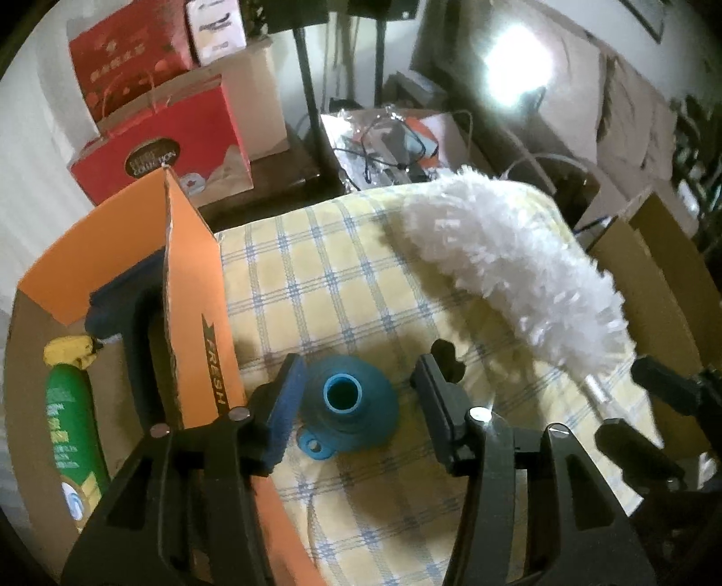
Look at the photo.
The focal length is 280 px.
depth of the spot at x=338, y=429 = 15.5cm
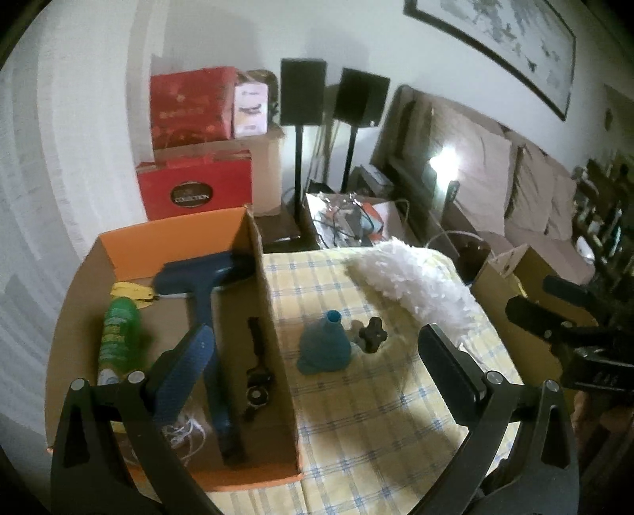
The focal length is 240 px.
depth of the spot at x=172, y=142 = 51.3cm
